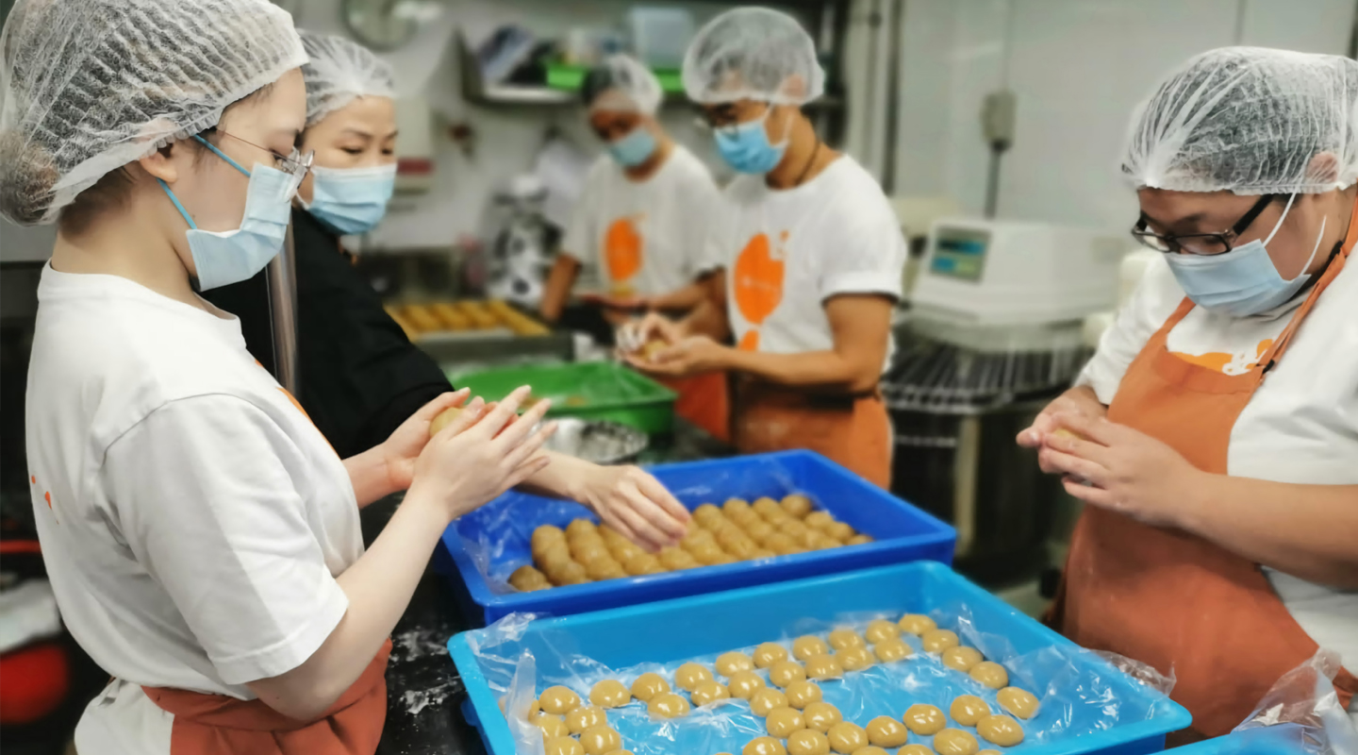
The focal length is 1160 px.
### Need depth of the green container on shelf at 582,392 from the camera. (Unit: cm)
It's 195.2 cm away.

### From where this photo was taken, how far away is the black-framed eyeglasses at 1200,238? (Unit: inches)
I'd say 41.4 in.

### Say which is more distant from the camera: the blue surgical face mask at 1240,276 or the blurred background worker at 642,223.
The blurred background worker sits farther back.

